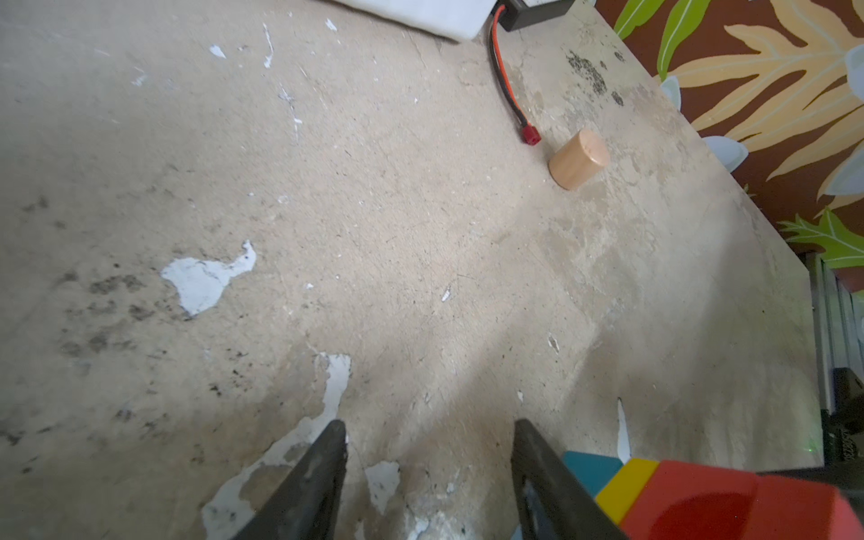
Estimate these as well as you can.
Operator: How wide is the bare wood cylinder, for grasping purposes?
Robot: Just about 2.8 cm.
